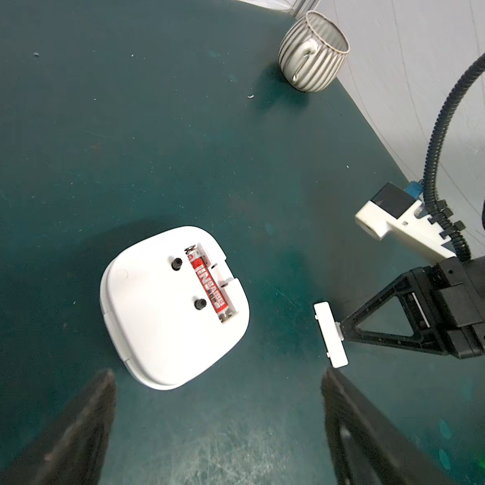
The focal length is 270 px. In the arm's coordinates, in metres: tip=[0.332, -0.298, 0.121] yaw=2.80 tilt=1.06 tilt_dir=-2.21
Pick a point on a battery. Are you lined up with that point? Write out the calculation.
Battery: at (196, 256)
Going straight down, the gripper lands at: (144, 393)
Offset right in the picture ≈ 0.018 m
Offset up in the picture ≈ 0.080 m
Picture right, in the arm's axes = (cos(yaw), sin(yaw)) = (cos(2.80), sin(2.80)) = (-0.942, 0.335)
Picture up, in the arm's axes = (-sin(yaw), cos(yaw)) = (-0.335, -0.942)
Move = offset right · picture right + offset up · picture up = 0.018 · (-0.942, 0.335) + 0.080 · (-0.335, -0.942) = (-0.044, -0.069) m
New position = tip + move = (0.332, -0.298) + (-0.044, -0.069) = (0.288, -0.367) m
Distance to move = √((-0.044)² + (-0.069)²) = 0.082 m
Lined up (within 0.02 m)? 0.082 ≥ 0.02, so no
